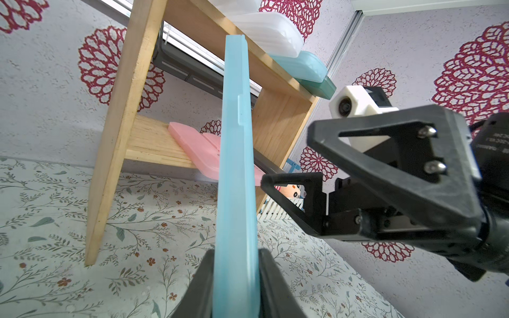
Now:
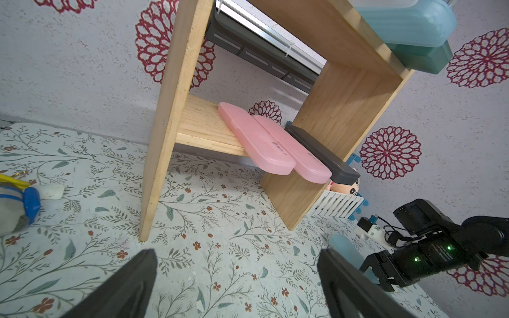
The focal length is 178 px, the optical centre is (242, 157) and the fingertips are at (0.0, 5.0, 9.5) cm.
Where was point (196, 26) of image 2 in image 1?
[143, 53]
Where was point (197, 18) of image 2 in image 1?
[143, 46]
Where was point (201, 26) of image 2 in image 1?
[147, 53]
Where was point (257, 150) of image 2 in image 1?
[202, 161]
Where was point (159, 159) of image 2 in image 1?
[108, 176]
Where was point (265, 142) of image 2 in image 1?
[211, 154]
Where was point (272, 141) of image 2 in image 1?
[218, 154]
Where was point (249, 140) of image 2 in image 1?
[196, 153]
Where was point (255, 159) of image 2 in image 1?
[201, 169]
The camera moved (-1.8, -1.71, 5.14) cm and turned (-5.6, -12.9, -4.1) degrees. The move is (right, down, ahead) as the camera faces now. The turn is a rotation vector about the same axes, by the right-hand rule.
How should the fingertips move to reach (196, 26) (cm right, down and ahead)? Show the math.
Match in image 1: (143, 53)
Lens distortion: small
Corrected for the turn = (143, 53) rotated by (5.6, 12.9, 4.1) degrees = (194, 34)
Parallax in y = 34 - 26 = 8 px, too small to triangulate
Estimated depth ≈ 17.4 cm
Right of the camera ≈ -4.4 cm
Down from the camera ≈ -12.0 cm
From the fingertips = (right, down, depth) - fingertips = (-4.4, -12.0, 17.4) - (0.0, 5.0, 9.5) = (-4.4, -17.0, 7.9) cm
Would the fingertips close on that exact spot? no
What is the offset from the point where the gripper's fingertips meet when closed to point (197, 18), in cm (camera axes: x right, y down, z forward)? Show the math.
Match in image 1: (143, 46)
Lens distortion: small
Corrected for the turn = (143, 46) rotated by (5.6, 12.9, 4.1) degrees = (194, 26)
Parallax in y = 26 - 18 = 8 px, too small to triangulate
Estimated depth ≈ 17.1 cm
Right of the camera ≈ -4.3 cm
Down from the camera ≈ -12.6 cm
From the fingertips = (right, down, depth) - fingertips = (-4.3, -12.6, 17.1) - (0.0, 5.0, 9.5) = (-4.3, -17.6, 7.6) cm
Would the fingertips close on that exact spot? no
